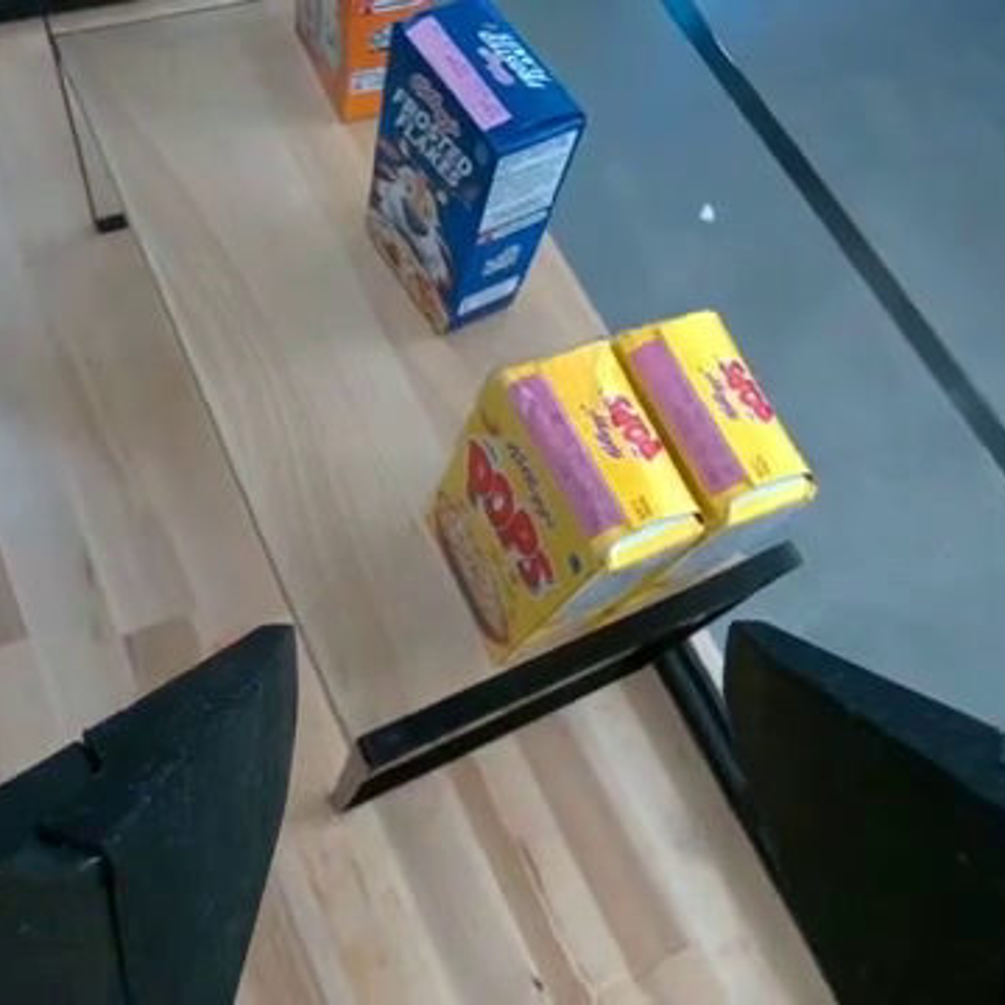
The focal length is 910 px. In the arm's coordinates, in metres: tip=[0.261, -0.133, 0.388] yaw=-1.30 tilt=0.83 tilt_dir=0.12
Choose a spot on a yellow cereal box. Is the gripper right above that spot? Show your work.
Yellow cereal box: at (565, 512)
Where the gripper would land: (333, 878)
Gap right in the picture: about 0.051 m
Gap up in the picture: about 0.087 m
Picture right, in the arm's axes = (cos(yaw), sin(yaw)) = (cos(-1.30), sin(-1.30)) = (0.267, -0.964)
Picture up, in the arm's axes = (-sin(yaw), cos(yaw)) = (0.964, 0.267)
Move = gap right * picture right + gap up * picture up = 0.051 * (0.267, -0.964) + 0.087 * (0.964, 0.267) = (0.097, -0.026) m
Target = tip + move = (0.261, -0.133) + (0.097, -0.026) = (0.358, -0.159) m
Distance to move = sqrt(0.097^2 + (-0.026)^2) = 0.100 m
Lined up (within 0.02 m)? 0.100 >= 0.02, so no
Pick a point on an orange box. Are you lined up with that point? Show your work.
Orange box: at (358, 43)
Where the gripper would land: (333, 878)
Gap right in the picture: about -0.019 m (measured parallel to the ground, though from here the point appears right of the landing spot)
Gap up in the picture: about 0.357 m
Picture right, in the arm's axes = (cos(yaw), sin(yaw)) = (cos(-1.30), sin(-1.30)) = (0.267, -0.964)
Picture up, in the arm's axes = (-sin(yaw), cos(yaw)) = (0.964, 0.267)
Move = gap right * picture right + gap up * picture up = -0.019 * (0.267, -0.964) + 0.357 * (0.964, 0.267) = (0.339, 0.114) m
Target = tip + move = (0.261, -0.133) + (0.339, 0.114) = (0.600, -0.019) m
Distance to move = sqrt(0.339^2 + 0.114^2) = 0.358 m
Lined up (within 0.02 m)? 0.358 >= 0.02, so no
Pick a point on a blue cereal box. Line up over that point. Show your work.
Blue cereal box: at (478, 138)
Where the gripper would land: (333, 878)
Gap right in the picture: about 0.025 m
Gap up in the picture: about 0.233 m
Picture right, in the arm's axes = (cos(yaw), sin(yaw)) = (cos(-1.30), sin(-1.30)) = (0.267, -0.964)
Picture up, in the arm's axes = (-sin(yaw), cos(yaw)) = (0.964, 0.267)
Move = gap right * picture right + gap up * picture up = 0.025 * (0.267, -0.964) + 0.233 * (0.964, 0.267) = (0.231, 0.038) m
Target = tip + move = (0.261, -0.133) + (0.231, 0.038) = (0.492, -0.095) m
Distance to move = sqrt(0.231^2 + 0.038^2) = 0.234 m
Lined up already (within 0.02 m)? 0.234 >= 0.02, so no
